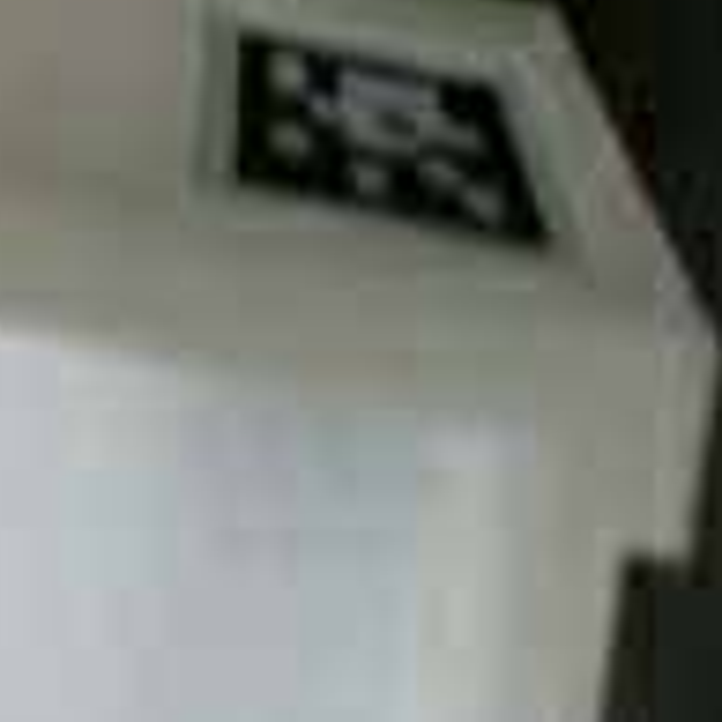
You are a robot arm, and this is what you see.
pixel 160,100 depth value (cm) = 7.8
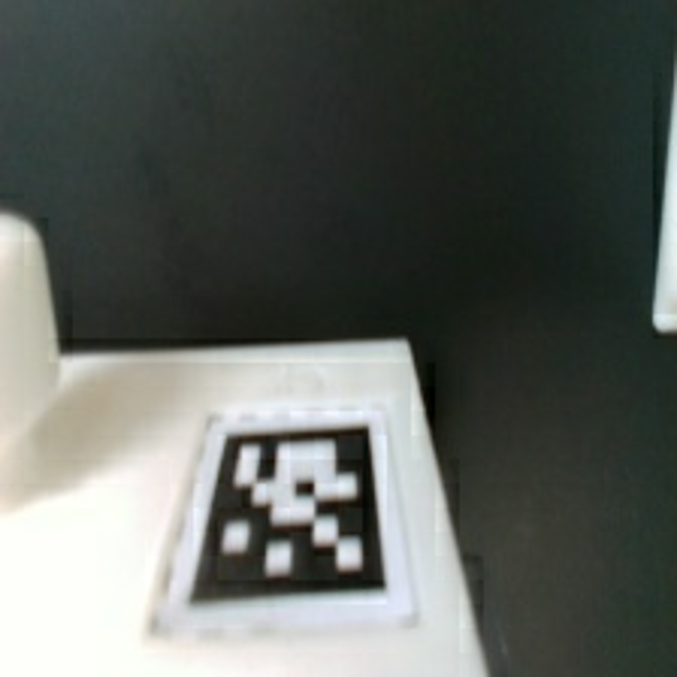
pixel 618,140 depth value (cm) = 8.7
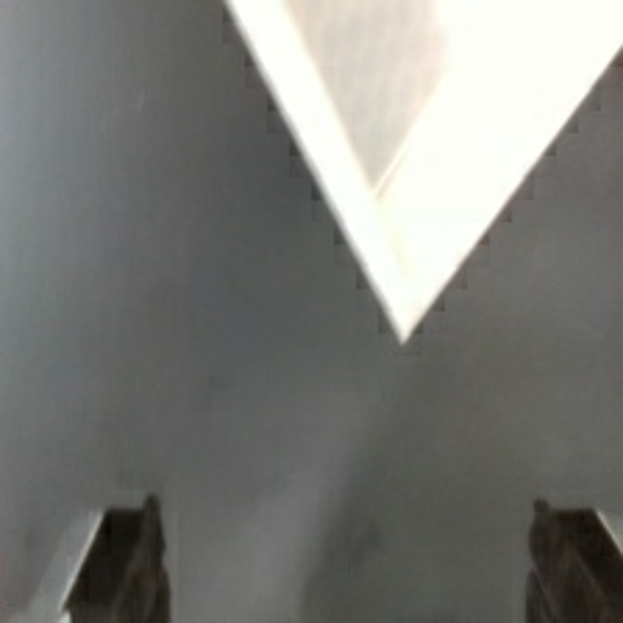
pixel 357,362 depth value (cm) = 14.8
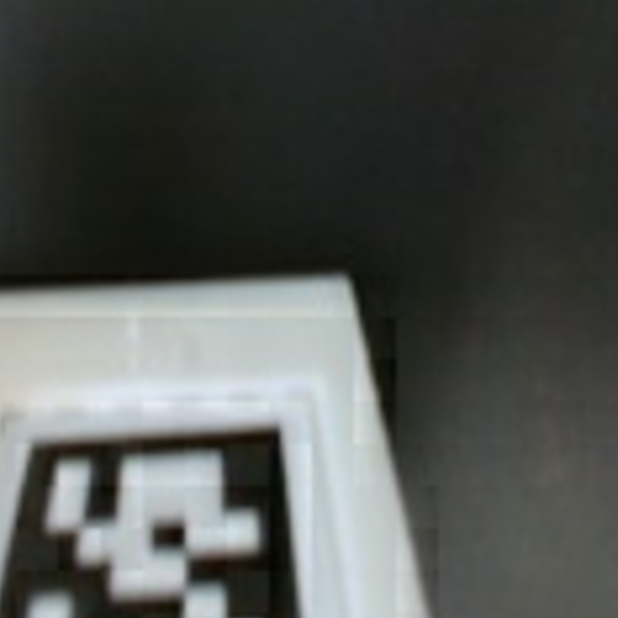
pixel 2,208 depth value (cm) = 8.5
